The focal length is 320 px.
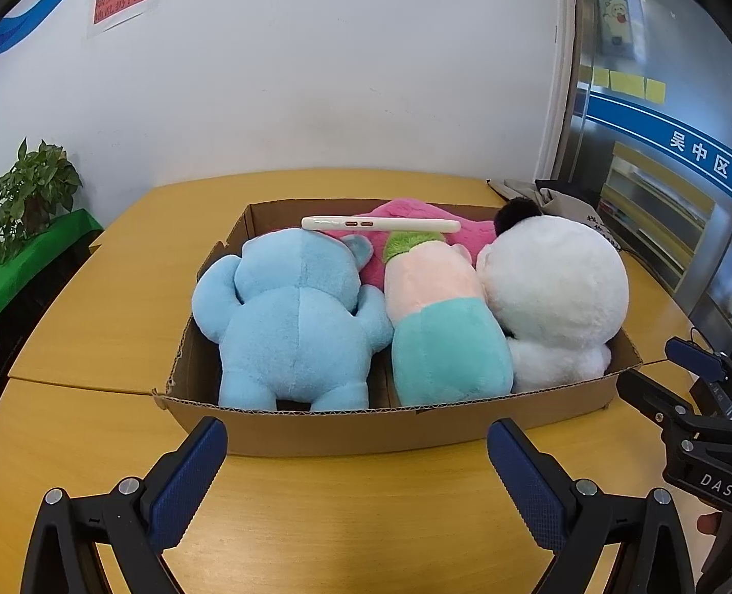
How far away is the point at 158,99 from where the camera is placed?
71.1 centimetres

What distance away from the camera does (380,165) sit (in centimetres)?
92.2

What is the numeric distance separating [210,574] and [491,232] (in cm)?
45.4

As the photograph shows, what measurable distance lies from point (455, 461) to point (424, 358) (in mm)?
115

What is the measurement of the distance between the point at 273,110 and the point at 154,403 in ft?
2.825

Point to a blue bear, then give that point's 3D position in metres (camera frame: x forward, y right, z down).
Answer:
(296, 317), at (0.232, -0.052, 0.015)

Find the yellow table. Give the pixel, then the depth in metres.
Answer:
[362, 512], 0.209 metres

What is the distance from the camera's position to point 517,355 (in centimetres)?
25.2

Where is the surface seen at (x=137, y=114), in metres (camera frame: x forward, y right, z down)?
(0.726, -0.760, -0.649)

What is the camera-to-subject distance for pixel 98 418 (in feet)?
0.768

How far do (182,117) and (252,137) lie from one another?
10.31 inches

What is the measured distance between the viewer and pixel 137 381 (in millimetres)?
279

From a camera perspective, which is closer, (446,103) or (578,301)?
(578,301)

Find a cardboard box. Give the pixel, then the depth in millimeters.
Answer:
(342, 430), 205 millimeters

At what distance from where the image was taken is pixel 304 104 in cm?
79.2

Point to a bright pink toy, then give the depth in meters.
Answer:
[414, 207], 0.362 meters

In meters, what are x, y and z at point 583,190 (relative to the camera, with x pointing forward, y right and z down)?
(0.865, 0.756, -0.392)

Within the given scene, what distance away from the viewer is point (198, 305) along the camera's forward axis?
0.258 m

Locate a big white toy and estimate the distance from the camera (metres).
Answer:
(556, 297), 0.225 metres

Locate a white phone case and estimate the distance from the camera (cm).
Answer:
(380,224), 28.8 cm

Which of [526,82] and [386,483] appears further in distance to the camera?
[526,82]

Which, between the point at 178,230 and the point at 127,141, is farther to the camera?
the point at 127,141

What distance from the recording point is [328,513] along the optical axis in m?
0.207
